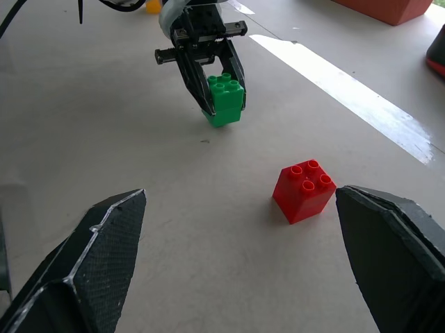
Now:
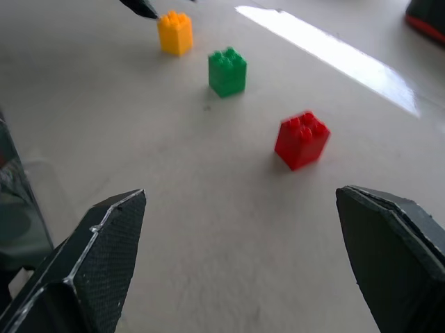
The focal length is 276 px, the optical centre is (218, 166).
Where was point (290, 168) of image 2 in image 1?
[288, 221]
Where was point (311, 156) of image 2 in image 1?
[312, 211]
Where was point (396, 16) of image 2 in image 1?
[417, 58]
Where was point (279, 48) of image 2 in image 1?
[290, 82]
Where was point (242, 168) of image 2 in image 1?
[234, 214]
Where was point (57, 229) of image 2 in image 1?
[19, 266]
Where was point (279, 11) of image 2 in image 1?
[294, 43]
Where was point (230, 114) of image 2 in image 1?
[229, 149]
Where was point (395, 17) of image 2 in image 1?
[416, 59]
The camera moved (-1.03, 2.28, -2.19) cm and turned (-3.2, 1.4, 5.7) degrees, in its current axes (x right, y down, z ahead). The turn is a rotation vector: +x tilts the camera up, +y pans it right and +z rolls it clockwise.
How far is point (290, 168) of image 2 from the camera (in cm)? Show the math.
Same point in image 1: (288, 221)
Lens distortion: small
Corrected for the turn = (288, 221) rotated by (3.2, -1.4, -5.7) degrees = (285, 198)
Shift in y = 198 - 168 = 30 px
Pixels from centre = 198 - 166 = 32 px
Depth = (focal length * move down - pixels from centre * move ahead) / shift = (276 * 2.28 - 32 * (-2.19)) / 30 = (629.28 - (-70.08)) / 30 = 699.36 / 30 = 23.3 cm
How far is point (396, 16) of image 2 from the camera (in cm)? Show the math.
Same point in image 1: (417, 58)
Lens distortion: small
Corrected for the turn = (417, 58) rotated by (3.2, -1.4, -5.7) degrees = (399, 23)
Shift in y = 23 - 16 = 7 px, too small to triangulate
Depth by eye ~ 40.5 cm
